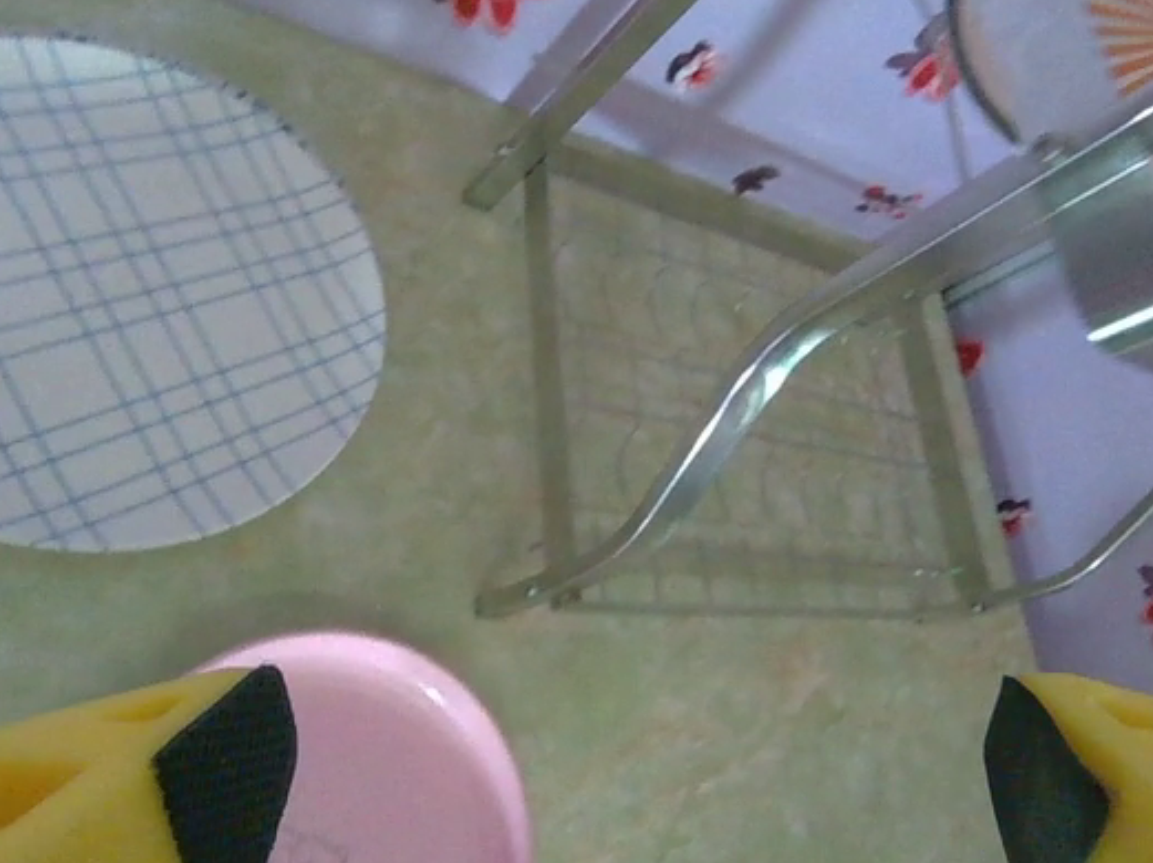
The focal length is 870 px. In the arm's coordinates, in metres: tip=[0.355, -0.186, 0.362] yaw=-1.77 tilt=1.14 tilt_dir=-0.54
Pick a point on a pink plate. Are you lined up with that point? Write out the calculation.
Pink plate: pixel (406, 810)
Going straight down, the gripper lands at: (122, 801)
Gap right in the picture ≈ 0.120 m
Gap up in the picture ≈ 0.004 m
Picture right, in the arm's axes = (cos(yaw), sin(yaw)) = (cos(-1.77), sin(-1.77)) = (-0.198, -0.980)
Picture up, in the arm's axes = (-sin(yaw), cos(yaw)) = (0.980, -0.198)
Move = gap right × picture right + gap up × picture up = 0.120 × (-0.198, -0.980) + 0.004 × (0.980, -0.198) = (-0.020, -0.118) m
New position = tip + move = (0.355, -0.186) + (-0.020, -0.118) = (0.335, -0.304) m
Length of the move = √((-0.020)² + (-0.118)²) = 0.120 m
Lined up (within 0.02 m)? 0.120 ≥ 0.02, so no
